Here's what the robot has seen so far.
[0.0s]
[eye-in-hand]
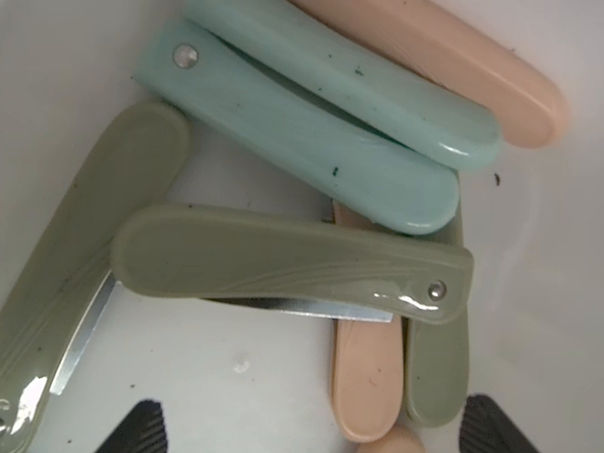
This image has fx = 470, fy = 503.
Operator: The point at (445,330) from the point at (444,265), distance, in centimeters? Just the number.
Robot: 2.4
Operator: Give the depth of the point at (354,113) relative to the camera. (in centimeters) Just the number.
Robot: 12.8
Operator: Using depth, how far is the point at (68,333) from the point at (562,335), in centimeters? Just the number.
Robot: 13.8
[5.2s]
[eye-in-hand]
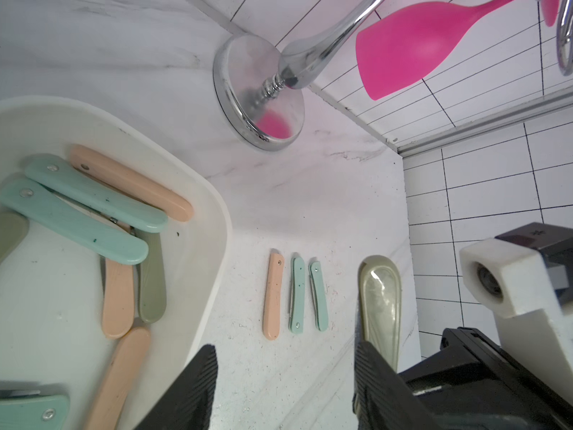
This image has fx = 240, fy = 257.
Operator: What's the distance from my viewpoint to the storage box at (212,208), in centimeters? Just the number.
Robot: 21.2
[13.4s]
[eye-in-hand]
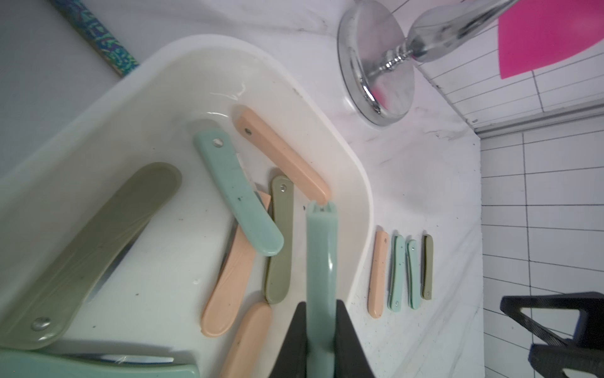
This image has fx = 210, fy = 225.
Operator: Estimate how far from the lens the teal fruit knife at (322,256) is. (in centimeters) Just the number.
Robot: 7.2
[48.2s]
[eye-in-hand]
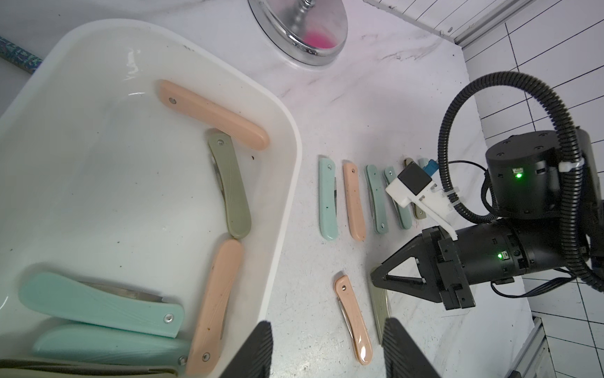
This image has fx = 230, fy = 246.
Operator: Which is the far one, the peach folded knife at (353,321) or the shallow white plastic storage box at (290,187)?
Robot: peach folded knife
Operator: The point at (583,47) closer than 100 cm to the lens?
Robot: yes
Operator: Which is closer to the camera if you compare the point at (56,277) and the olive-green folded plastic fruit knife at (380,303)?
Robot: point at (56,277)
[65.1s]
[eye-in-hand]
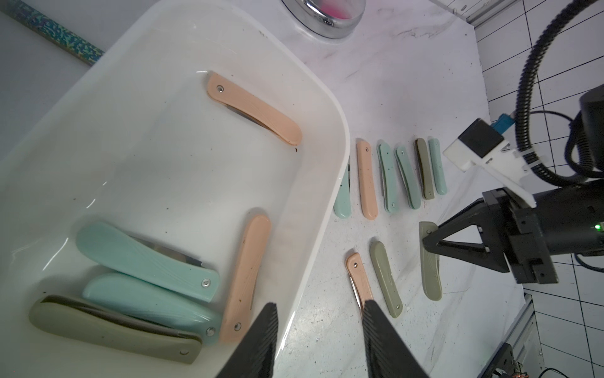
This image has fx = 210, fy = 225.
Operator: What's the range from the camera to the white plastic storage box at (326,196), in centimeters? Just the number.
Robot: 18.6
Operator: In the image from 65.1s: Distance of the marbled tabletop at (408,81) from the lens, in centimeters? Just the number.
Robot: 38.2
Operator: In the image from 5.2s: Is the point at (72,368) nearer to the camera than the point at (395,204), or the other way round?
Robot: point at (72,368)
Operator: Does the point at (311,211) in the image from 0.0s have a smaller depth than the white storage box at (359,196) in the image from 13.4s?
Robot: yes
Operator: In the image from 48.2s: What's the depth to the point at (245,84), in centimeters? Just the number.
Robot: 20.6
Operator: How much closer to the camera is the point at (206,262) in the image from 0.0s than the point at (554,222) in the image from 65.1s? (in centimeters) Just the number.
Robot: 6.6
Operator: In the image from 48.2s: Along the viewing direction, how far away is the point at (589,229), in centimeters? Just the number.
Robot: 17.5
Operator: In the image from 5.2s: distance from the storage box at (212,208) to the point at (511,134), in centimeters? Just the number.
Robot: 76.9
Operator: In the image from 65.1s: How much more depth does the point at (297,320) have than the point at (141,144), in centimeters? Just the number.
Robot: 5.8
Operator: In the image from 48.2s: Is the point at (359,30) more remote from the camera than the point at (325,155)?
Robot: yes
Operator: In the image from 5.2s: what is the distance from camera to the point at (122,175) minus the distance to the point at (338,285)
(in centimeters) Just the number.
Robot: -23.7
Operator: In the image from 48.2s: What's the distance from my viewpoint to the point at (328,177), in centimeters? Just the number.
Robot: 30.0
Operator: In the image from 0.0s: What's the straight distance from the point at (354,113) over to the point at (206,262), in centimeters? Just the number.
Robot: 5.5
